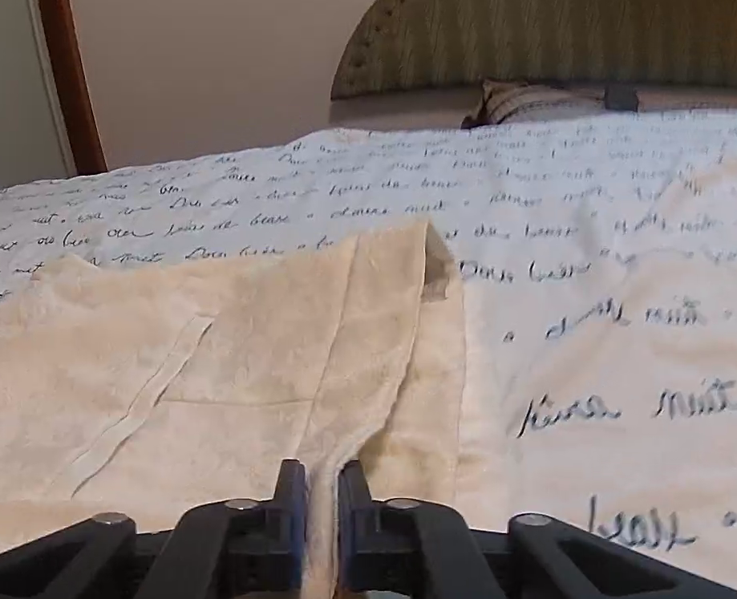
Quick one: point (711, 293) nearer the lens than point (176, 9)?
Yep
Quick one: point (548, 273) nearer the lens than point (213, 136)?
Yep
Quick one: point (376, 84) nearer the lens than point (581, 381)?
Nope
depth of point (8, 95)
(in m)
1.23 m or so.
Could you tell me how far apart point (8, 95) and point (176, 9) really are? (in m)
0.47 m or so.
